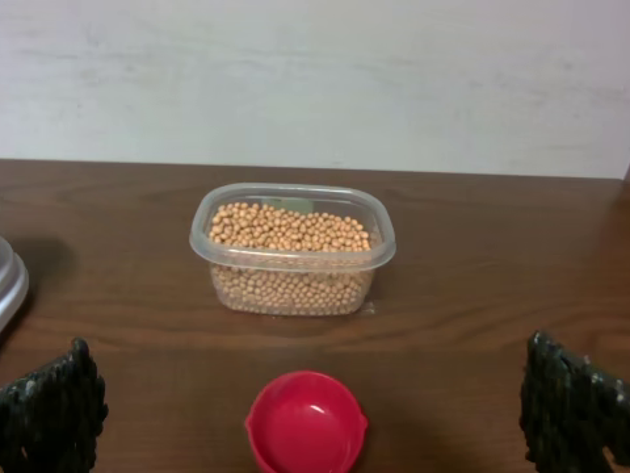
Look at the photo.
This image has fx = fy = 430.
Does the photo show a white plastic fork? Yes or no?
No

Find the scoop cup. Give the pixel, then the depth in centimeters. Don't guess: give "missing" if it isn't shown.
column 306, row 423, 25.1 cm

